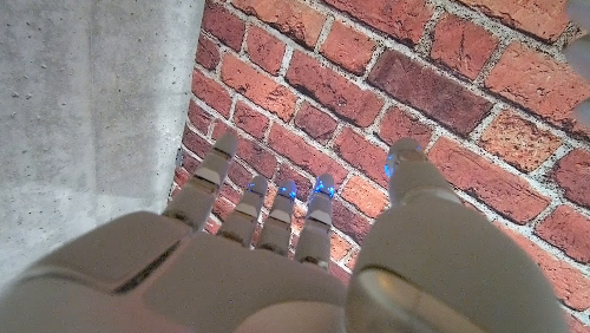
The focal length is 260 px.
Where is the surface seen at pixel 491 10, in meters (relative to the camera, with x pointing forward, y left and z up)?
(0.372, -0.265, 0.193)

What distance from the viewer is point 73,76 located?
0.489 metres

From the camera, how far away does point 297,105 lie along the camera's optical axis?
1.764ft

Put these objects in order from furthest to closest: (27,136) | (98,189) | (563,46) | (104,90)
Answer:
(98,189) → (104,90) → (27,136) → (563,46)

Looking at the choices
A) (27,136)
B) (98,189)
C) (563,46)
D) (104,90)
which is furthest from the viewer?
(98,189)

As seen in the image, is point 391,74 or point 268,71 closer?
point 391,74

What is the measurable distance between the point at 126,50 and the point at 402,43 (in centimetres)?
52.9

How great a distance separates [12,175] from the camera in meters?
0.473

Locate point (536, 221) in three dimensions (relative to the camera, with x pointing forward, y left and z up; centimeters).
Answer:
(40.6, -37.7, -8.0)

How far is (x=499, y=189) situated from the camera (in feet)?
1.368

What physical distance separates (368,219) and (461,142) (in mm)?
209

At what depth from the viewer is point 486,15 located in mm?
376

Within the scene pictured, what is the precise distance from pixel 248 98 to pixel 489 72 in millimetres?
428

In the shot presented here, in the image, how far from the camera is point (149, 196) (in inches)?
32.39

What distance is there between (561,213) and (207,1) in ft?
2.309

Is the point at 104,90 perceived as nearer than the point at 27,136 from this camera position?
No

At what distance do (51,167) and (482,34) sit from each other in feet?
2.560

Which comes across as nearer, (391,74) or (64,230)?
(391,74)

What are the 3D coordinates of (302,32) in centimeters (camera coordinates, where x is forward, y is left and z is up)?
(49.3, -1.4, 22.1)

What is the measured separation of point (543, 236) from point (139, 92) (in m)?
0.822

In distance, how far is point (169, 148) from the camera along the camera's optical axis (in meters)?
0.793

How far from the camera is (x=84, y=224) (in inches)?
25.81

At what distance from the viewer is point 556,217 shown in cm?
39.3
